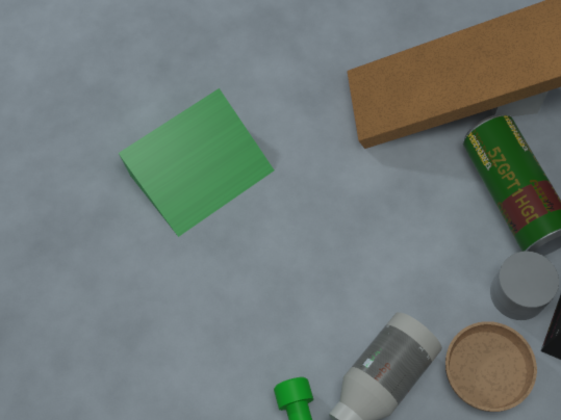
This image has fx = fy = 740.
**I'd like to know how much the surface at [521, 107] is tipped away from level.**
90°

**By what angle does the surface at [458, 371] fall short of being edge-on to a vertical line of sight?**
90°

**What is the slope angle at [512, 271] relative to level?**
0°

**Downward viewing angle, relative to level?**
65°

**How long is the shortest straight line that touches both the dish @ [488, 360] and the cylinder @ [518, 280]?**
1.5 cm

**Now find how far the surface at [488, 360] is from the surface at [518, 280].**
7.6 cm

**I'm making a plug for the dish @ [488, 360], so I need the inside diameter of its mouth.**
7.4 cm

